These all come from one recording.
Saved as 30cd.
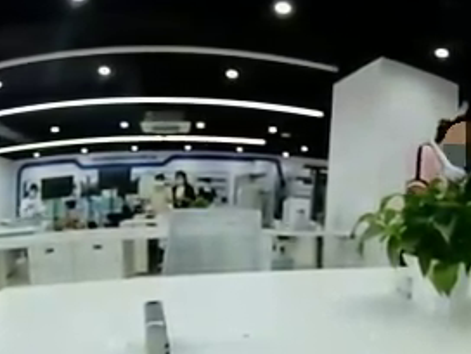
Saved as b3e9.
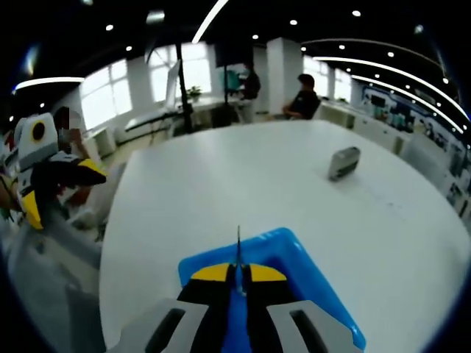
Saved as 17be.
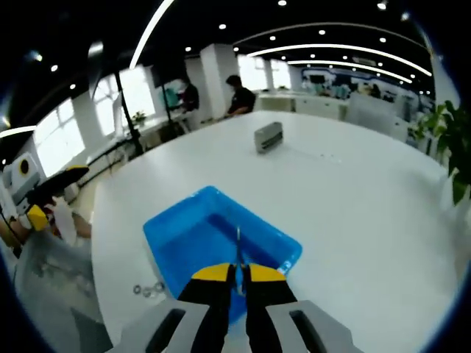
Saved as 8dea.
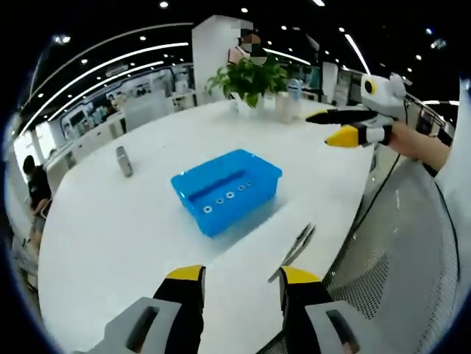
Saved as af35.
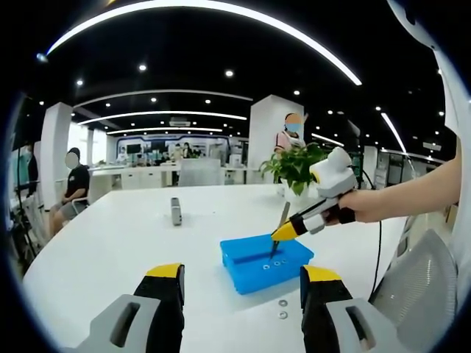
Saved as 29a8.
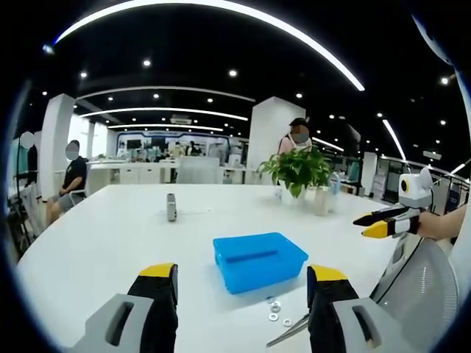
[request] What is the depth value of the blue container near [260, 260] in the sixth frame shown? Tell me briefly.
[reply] Roughly 33cm.
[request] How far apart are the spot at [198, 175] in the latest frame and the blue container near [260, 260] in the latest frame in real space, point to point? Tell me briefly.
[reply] Just about 147cm.
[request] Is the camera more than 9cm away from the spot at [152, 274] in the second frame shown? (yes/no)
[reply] yes
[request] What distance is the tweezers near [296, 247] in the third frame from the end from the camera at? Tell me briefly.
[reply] 21cm from the camera.
